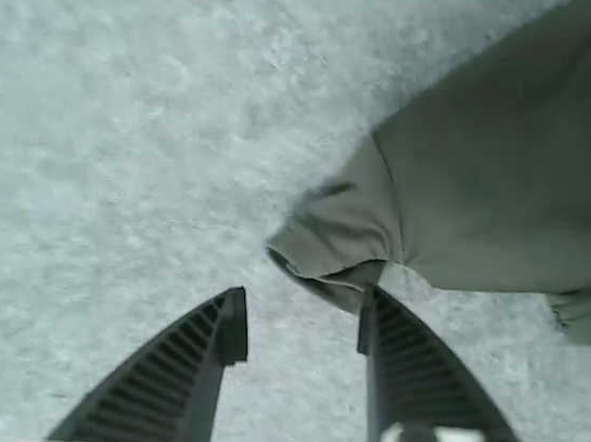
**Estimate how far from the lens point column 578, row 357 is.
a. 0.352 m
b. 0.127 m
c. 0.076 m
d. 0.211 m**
d

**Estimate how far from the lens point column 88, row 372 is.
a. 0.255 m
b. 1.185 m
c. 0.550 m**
a

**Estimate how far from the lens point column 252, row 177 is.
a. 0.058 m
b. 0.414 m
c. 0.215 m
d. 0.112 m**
c

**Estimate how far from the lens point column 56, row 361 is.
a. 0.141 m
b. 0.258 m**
b

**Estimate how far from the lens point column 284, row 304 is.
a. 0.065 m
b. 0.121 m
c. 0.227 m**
c

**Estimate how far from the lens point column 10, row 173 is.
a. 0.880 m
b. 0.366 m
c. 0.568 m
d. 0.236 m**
d

